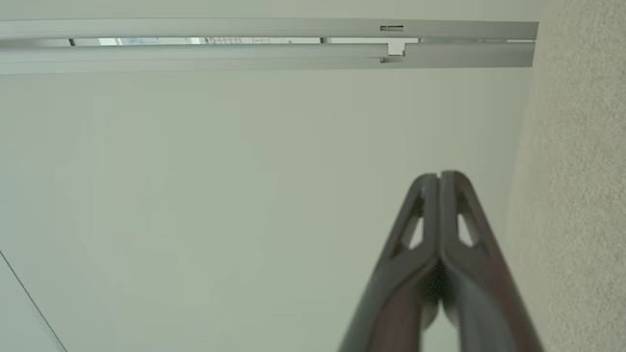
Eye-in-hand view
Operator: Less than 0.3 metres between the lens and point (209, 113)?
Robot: No
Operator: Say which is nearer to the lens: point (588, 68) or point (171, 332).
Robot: Point (588, 68)
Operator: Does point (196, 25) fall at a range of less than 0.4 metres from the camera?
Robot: No
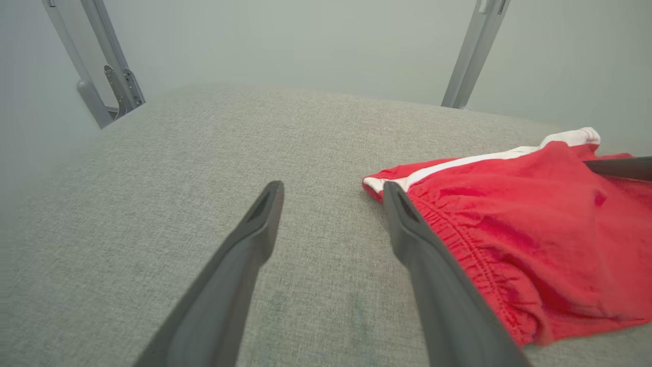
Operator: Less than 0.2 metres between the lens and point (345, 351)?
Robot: Yes
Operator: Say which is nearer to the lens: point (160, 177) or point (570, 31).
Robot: Point (160, 177)
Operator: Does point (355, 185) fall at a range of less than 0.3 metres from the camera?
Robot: Yes
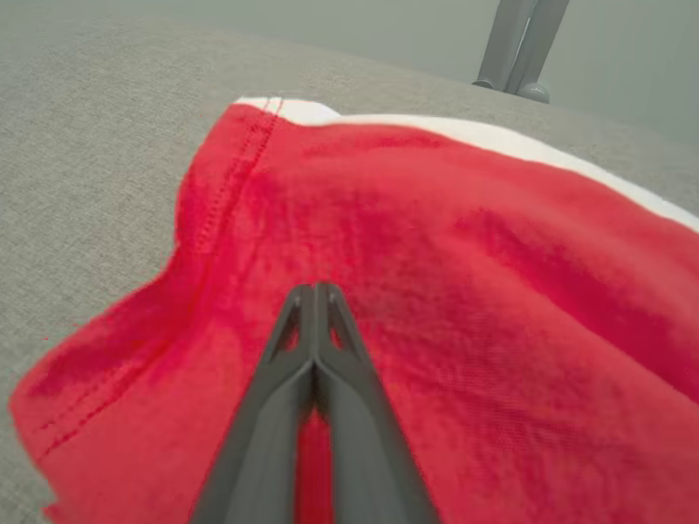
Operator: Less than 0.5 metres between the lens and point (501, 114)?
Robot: Yes
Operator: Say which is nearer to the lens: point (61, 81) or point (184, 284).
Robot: Point (184, 284)
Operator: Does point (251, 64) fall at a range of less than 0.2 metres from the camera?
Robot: No
